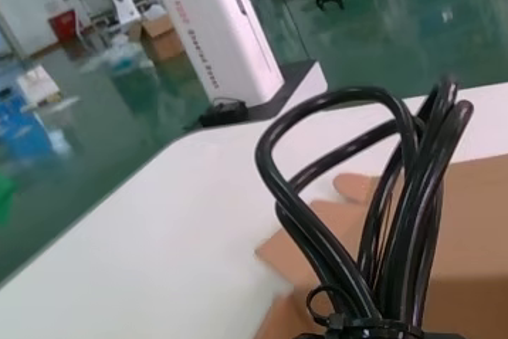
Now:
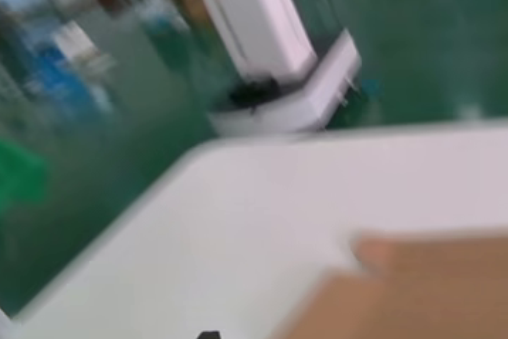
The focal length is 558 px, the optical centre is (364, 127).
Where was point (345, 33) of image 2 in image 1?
[316, 65]
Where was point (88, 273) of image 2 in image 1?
[74, 237]
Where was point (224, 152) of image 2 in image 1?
[205, 135]
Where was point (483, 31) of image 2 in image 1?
[447, 63]
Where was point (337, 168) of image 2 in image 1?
[315, 134]
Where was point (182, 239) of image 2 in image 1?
[167, 202]
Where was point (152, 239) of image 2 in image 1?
[137, 205]
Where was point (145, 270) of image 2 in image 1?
[132, 228]
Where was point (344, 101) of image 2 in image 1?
hidden
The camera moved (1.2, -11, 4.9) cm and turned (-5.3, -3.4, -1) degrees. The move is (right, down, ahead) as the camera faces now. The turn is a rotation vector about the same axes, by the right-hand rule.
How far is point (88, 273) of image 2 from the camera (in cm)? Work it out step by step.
In image 1: (74, 237)
Lens distortion: small
With the camera's turn undone = (74, 237) rotated by (5.3, 3.4, 1) degrees = (117, 177)
Parallax in y = 177 - 273 = -96 px
Pixels from centre = 177 - 127 = 50 px
Depth = (focal length * move down - pixels from centre * move ahead) / parallax = (558 * (-11) - 50 * 4.9) / (-96) = (-6138 - 245) / (-96) = -6383 / (-96) = 66.5 cm
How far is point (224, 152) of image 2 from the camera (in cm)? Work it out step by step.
In image 1: (205, 135)
Lens distortion: small
With the camera's turn undone = (205, 135) rotated by (5.3, 3.4, 1) degrees = (240, 81)
Parallax in y = 81 - 152 = -71 px
Pixels from centre = 81 - 127 = -46 px
Depth = (focal length * move down - pixels from centre * move ahead) / parallax = (558 * (-11) - (-46) * 4.9) / (-71) = (-6138 - (-225.4)) / (-71) = -5912.6 / (-71) = 83.3 cm
